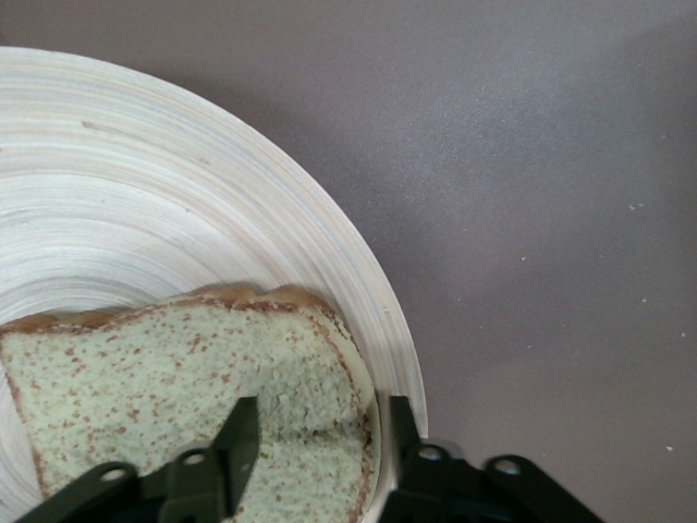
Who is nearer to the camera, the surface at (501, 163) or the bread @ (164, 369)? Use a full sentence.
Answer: Of the surface at (501, 163) and the bread @ (164, 369), the shallower in depth is the bread @ (164, 369).
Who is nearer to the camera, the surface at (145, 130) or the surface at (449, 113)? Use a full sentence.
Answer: Of the surface at (145, 130) and the surface at (449, 113), the shallower in depth is the surface at (145, 130).
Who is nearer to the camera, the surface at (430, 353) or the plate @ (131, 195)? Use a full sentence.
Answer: Of the surface at (430, 353) and the plate @ (131, 195), the shallower in depth is the plate @ (131, 195).
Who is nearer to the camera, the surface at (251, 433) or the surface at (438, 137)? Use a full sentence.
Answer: Of the surface at (251, 433) and the surface at (438, 137), the shallower in depth is the surface at (251, 433).
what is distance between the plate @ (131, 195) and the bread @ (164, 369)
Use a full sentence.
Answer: Going straight from the plate @ (131, 195) to the bread @ (164, 369) covers 70 mm.
